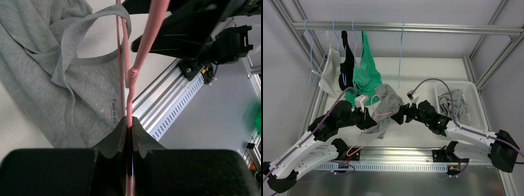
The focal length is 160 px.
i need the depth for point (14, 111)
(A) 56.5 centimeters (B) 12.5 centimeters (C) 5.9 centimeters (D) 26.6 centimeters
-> (D)
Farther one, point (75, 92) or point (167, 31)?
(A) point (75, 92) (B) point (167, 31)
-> (A)
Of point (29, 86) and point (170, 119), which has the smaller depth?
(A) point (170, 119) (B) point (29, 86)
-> (B)
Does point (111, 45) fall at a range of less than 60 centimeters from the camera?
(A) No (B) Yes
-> (B)
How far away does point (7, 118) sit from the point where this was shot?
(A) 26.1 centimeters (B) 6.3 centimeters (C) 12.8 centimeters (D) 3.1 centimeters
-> (A)
